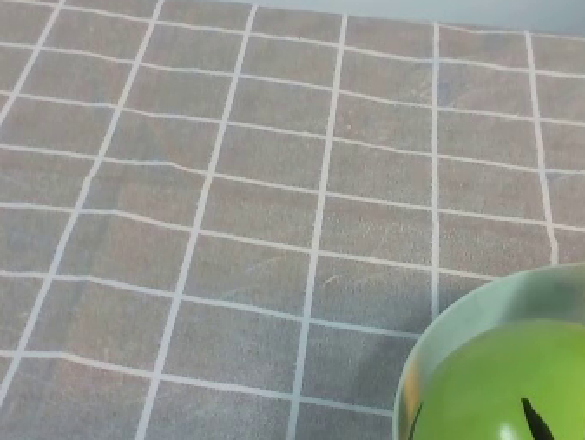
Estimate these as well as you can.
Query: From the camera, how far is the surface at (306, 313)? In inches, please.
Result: 15.5 inches
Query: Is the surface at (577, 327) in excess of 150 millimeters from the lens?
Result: yep
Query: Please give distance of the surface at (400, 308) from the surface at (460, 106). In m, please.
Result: 0.151 meters
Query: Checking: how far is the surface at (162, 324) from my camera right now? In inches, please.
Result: 15.1 inches
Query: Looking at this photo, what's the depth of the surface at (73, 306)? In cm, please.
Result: 38.7 centimeters
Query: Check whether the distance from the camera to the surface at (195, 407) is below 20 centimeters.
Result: nope
